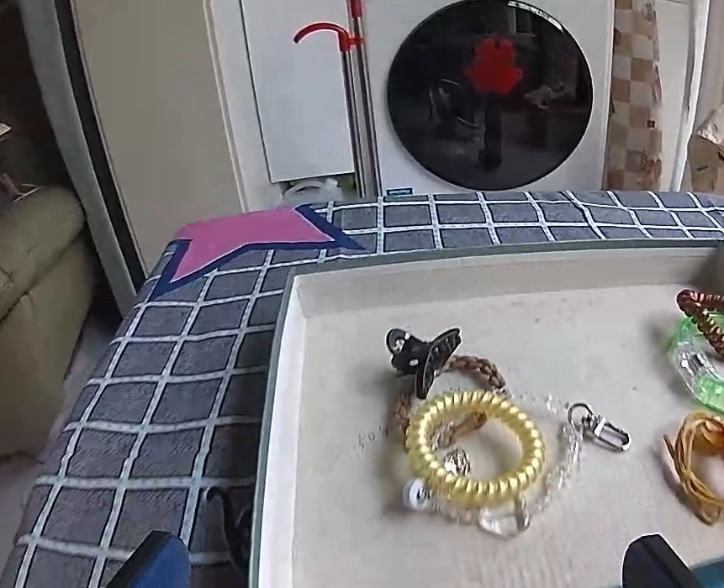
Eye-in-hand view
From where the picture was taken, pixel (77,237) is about 100.2cm away.
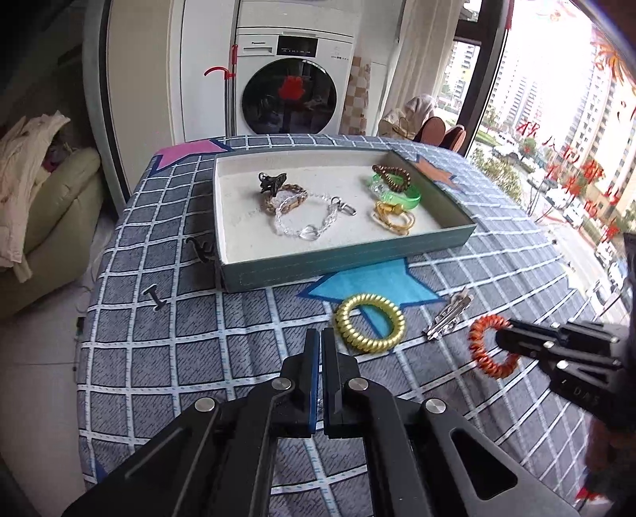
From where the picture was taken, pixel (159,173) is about 30.8cm away.
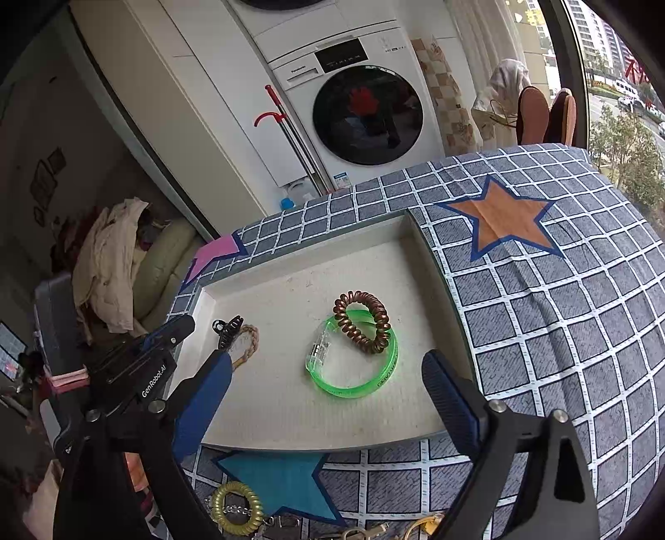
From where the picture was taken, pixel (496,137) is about 63.8cm away.
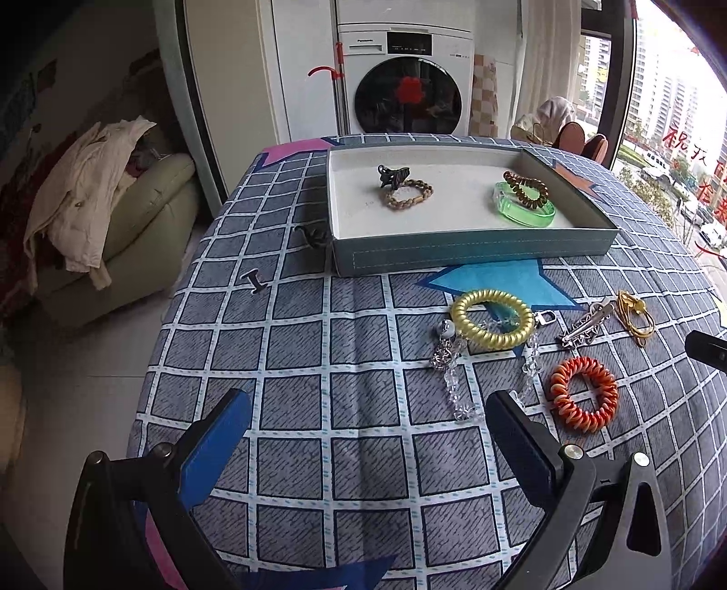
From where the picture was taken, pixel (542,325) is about 16.9cm away.
